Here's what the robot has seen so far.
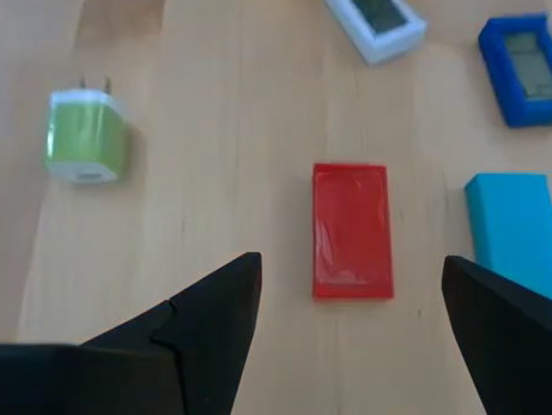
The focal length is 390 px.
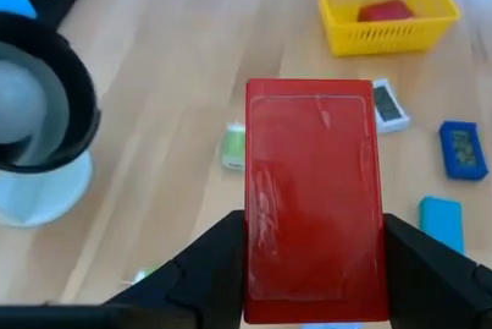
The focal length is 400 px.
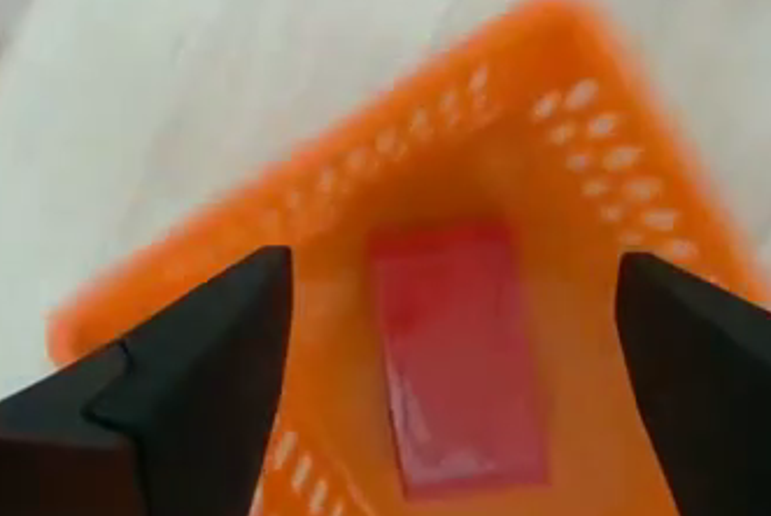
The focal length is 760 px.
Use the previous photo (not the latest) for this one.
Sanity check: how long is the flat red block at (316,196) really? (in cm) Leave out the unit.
5.9
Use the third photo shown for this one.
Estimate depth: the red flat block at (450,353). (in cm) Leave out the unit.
16.6
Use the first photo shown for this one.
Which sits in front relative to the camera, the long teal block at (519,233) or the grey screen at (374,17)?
long teal block
